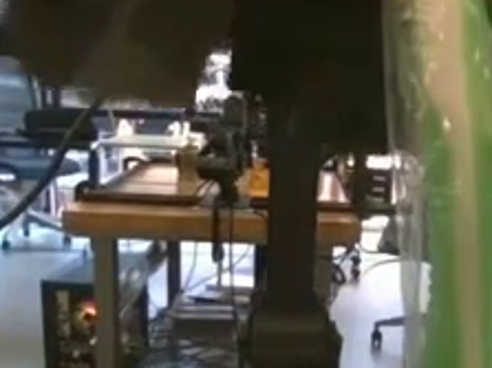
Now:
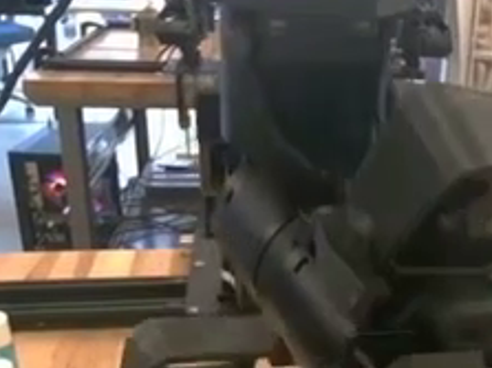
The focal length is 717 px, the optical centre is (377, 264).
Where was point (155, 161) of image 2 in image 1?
[185, 293]
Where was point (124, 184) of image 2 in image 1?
[153, 314]
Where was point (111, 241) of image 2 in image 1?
out of view
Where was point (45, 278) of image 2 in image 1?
out of view
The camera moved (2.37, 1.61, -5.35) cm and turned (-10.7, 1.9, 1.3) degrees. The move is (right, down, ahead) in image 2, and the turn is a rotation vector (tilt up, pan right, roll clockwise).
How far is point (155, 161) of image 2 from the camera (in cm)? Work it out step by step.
Same point in image 1: (185, 293)
Lens distortion: small
Without the rotation = (185, 293) rotated by (10.7, -1.9, -1.3) degrees = (156, 163)
Shift in y = 163 - 161 = 2 px, too small to triangulate
Estimated depth ~ 294.0 cm
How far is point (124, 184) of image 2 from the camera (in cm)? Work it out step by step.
Same point in image 1: (153, 314)
Lens distortion: small
Without the rotation = (153, 314) rotated by (10.7, -1.9, -1.3) degrees = (125, 185)
Shift in x = 125 - 124 = 1 px, too small to triangulate
Estimated depth ~ 278.0 cm
